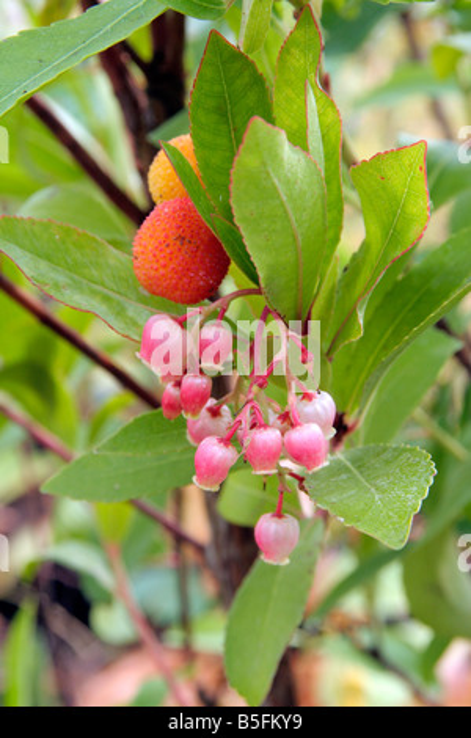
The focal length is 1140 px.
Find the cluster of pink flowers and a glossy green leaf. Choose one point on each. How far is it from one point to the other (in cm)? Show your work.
Cluster of pink flowers: pixel (245, 431), depth ≈ 19.4 cm
Glossy green leaf: pixel (311, 113), depth ≈ 18.8 cm
Offset across the image ≈ 5.4 cm
Depth offset = 19.4 − 18.8 = 0.6 cm
Total distance = √(offset across the image² + depth offset²) = √(5.4² + 0.6²) = 5.4 cm
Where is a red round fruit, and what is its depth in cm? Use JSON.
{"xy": [178, 253], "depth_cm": 20.1}
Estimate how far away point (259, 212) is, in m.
0.182
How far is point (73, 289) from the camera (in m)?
0.210
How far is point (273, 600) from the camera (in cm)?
25.7
